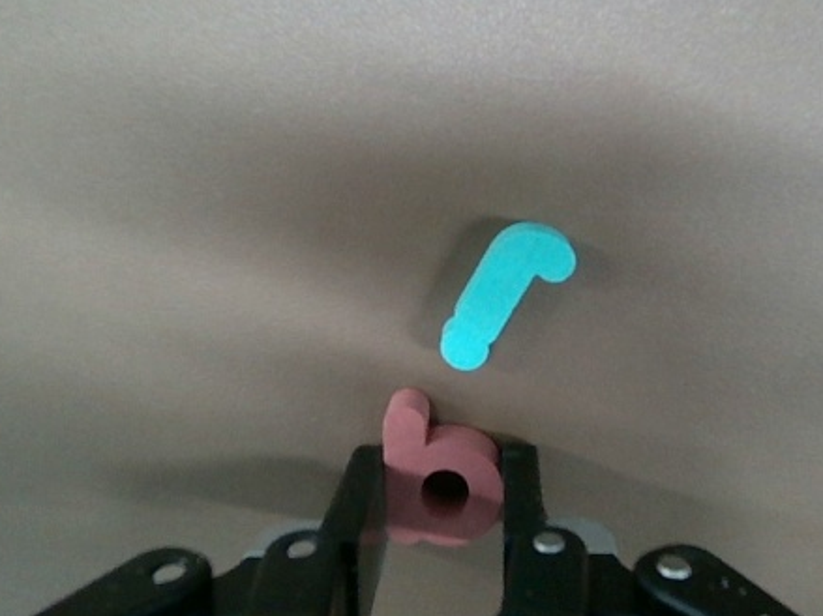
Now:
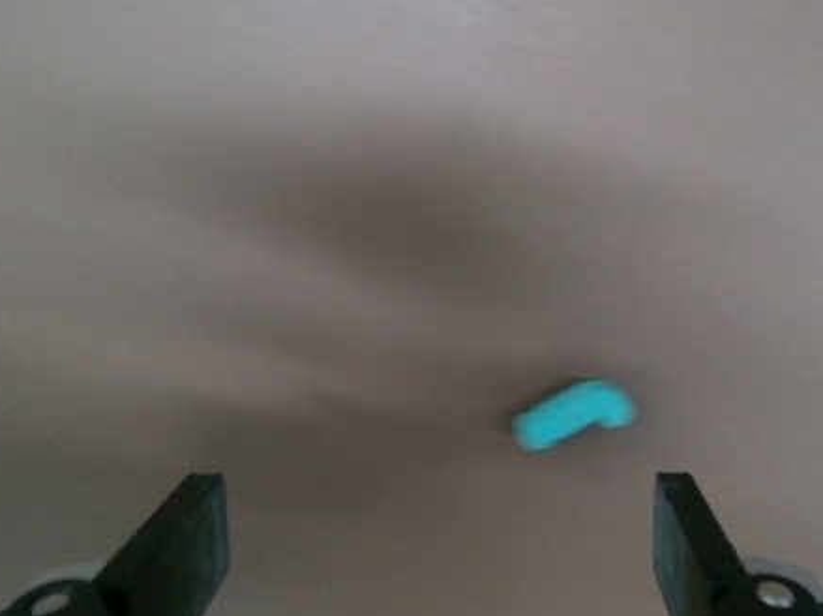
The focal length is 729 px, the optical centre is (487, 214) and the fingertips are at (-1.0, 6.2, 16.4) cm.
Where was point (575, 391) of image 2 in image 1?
[503, 242]
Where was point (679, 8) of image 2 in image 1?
out of view
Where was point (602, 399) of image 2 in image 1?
[537, 245]
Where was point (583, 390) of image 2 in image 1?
[512, 237]
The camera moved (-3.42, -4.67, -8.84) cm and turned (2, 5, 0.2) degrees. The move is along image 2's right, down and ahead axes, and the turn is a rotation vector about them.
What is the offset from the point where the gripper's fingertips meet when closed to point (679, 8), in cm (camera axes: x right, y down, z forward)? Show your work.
Same point in image 1: out of view, so can't triangulate
Depth by eye ≈ 20.9 cm
Right of the camera = (x − centre x) × depth / focal length = (679 − 487) × 20.9 / 729 = 5.5 cm
Down from the camera = (y − centre y) × depth / focal length = (8 − 214) × 20.9 / 729 = -5.9 cm
From the fingertips = (right, down, depth) − fingertips = (5.5, -5.9, 20.9) − (-1.0, 6.2, 16.4) = (6.5, -12.1, 4.5) cm
Between the fingers? no
